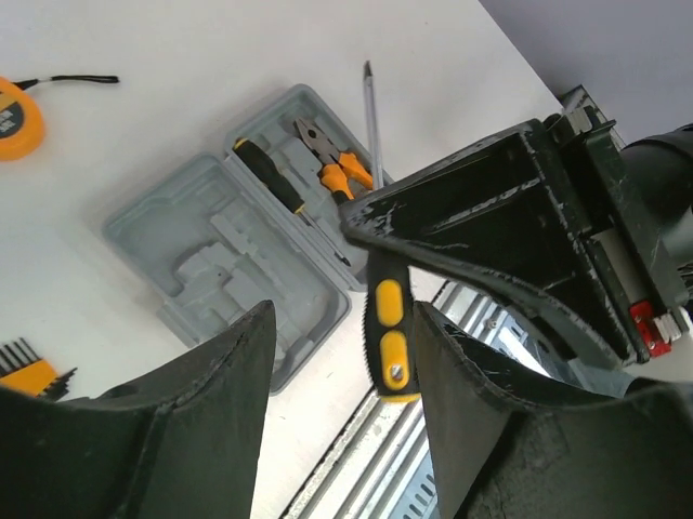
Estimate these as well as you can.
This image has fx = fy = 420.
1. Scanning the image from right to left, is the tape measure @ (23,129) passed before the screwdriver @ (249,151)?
no
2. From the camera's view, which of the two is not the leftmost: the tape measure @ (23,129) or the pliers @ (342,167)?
the pliers
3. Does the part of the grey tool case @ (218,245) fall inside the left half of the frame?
yes
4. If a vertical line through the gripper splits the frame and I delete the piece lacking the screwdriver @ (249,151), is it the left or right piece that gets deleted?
right
